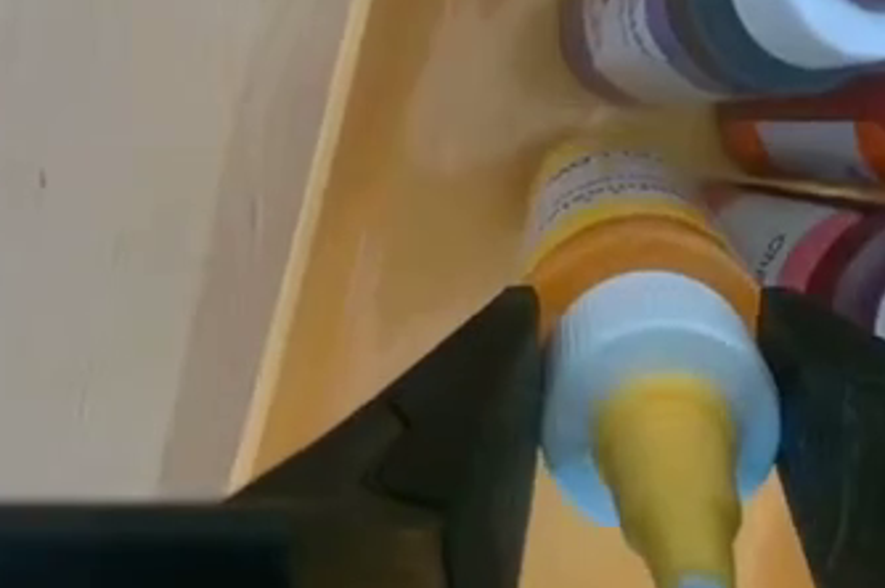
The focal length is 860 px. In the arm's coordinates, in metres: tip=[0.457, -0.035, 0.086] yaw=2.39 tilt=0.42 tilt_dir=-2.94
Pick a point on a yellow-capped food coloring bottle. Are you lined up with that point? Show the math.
Yellow-capped food coloring bottle: at (637, 358)
Going straight down, the gripper lands at: (636, 345)
Offset right in the image: about -0.007 m
Offset up in the image: about 0.003 m
Image right, in the arm's axes = (cos(yaw), sin(yaw)) = (cos(2.39), sin(2.39)) = (-0.731, 0.683)
Image up, in the arm's axes = (-sin(yaw), cos(yaw)) = (-0.683, -0.731)
Move = offset right * image right + offset up * image up = -0.007 * (-0.731, 0.683) + 0.003 * (-0.683, -0.731) = (0.003, -0.007) m
Target = tip + move = (0.457, -0.035) + (0.003, -0.007) = (0.460, -0.042) m
Length of the move = sqrt(0.003^2 + (-0.007)^2) = 0.008 m
Lined up (within 0.02 m)? 0.008 < 0.02, so yes
